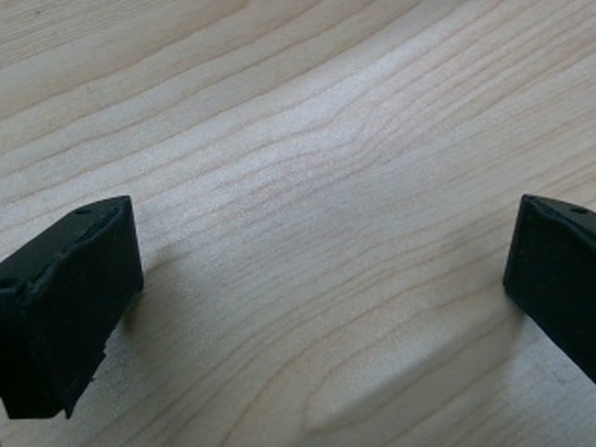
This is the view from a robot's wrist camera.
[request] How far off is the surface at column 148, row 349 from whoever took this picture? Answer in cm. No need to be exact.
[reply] 9
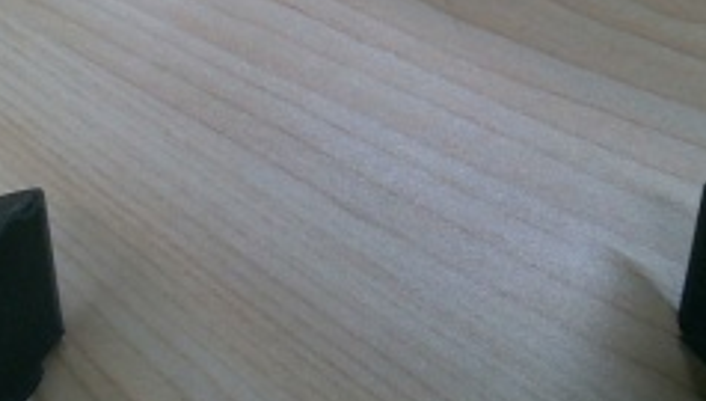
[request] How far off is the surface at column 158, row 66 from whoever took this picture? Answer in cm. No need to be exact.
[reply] 11
